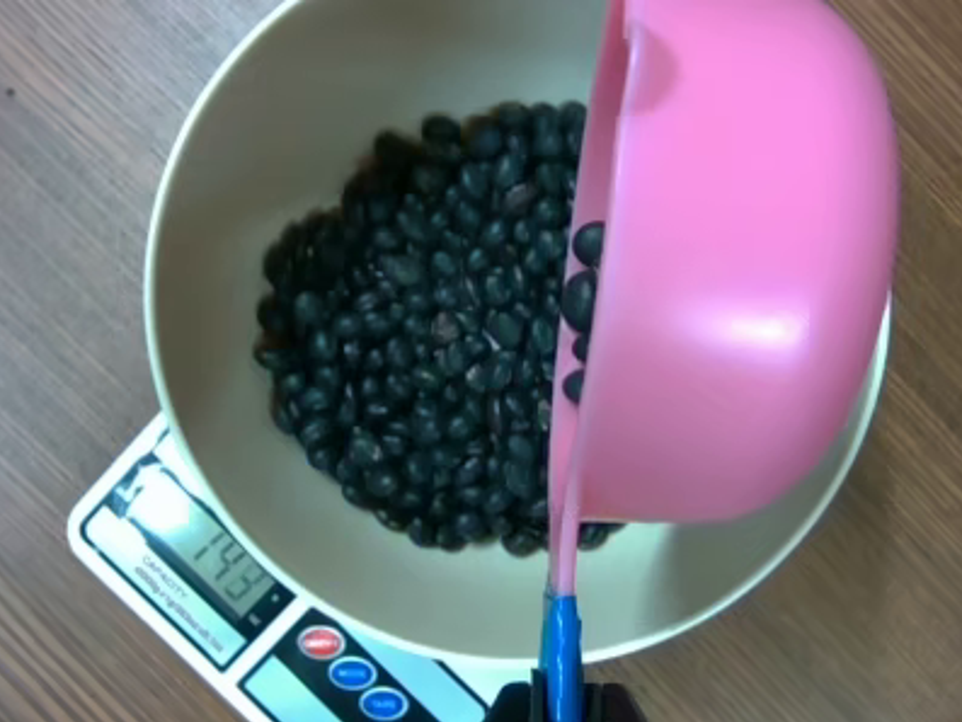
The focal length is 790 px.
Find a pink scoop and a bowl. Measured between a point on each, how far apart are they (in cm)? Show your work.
Pink scoop: pixel (740, 158), depth ≈ 7.4 cm
Bowl: pixel (347, 69), depth ≈ 19.1 cm
Difference across the image ≈ 9.5 cm
Depth difference = 19.1 - 7.4 = 11.7 cm
Straight-line distance = √(difference across the image² + depth difference²) = √(9.5² + 11.7²) = 15.1 cm
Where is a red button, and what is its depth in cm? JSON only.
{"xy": [321, 640], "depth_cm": 25.5}
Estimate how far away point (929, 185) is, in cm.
28.5
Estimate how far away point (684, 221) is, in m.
0.07
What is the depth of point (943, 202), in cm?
28.5
